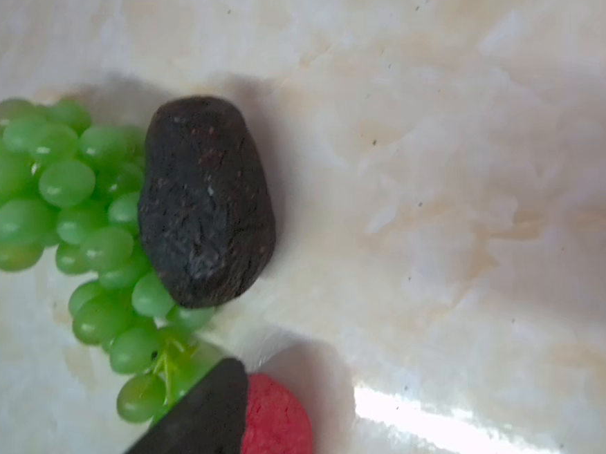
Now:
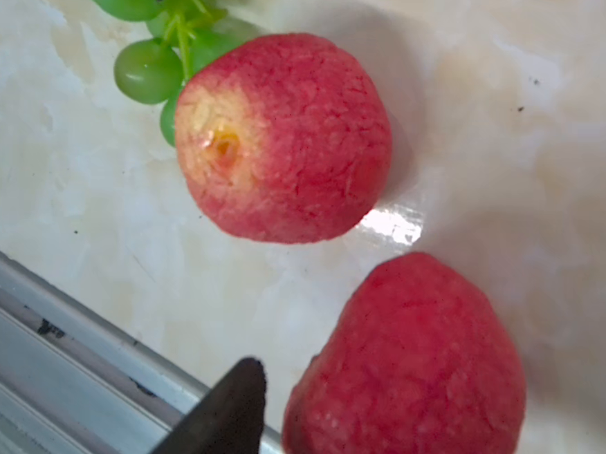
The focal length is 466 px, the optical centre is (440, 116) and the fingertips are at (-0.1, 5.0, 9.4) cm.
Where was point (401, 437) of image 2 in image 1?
out of view
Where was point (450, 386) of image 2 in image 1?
out of view
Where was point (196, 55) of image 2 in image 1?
[176, 384]
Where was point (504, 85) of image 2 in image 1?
[386, 391]
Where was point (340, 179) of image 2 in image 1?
out of view
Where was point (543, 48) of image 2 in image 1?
[408, 364]
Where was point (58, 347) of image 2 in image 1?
out of view
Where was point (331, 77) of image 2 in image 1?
[265, 418]
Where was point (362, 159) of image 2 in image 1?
out of view
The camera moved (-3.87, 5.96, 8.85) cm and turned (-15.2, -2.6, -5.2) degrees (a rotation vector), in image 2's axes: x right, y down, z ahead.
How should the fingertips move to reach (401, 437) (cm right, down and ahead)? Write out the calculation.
Same point in image 1: out of view, so can't triangulate
Estimated depth: about 8.6 cm
Right of the camera: about -0.7 cm
Down from the camera: about 5.6 cm
From the fingertips = (right, down, depth) - fingertips = (-0.7, 5.6, 8.6) - (-0.1, 5.0, 9.4) = (-0.6, 0.6, -0.8) cm
Between the fingers? yes
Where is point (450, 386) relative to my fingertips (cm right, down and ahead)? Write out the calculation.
Same point in image 1: out of view, so can't triangulate
Estimated depth: about 9.2 cm
Right of the camera: about 0.2 cm
Down from the camera: about 5.0 cm
From the fingertips = (right, down, depth) - fingertips = (0.2, 5.0, 9.2) - (-0.1, 5.0, 9.4) = (0.3, 0.0, -0.2) cm
Between the fingers? yes
